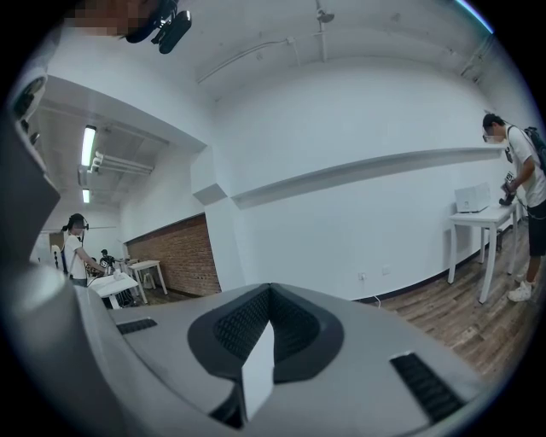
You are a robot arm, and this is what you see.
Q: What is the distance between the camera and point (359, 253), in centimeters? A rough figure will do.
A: Maybe 104 cm.
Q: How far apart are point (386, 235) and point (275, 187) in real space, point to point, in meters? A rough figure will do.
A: I get 1.16 m.
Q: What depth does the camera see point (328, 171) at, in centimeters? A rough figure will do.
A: 111 cm.
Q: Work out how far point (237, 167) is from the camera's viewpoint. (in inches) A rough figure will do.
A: Its depth is about 49 in.
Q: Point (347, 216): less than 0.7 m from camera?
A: Nope
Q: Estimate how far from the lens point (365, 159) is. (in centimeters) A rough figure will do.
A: Close to 89 cm.
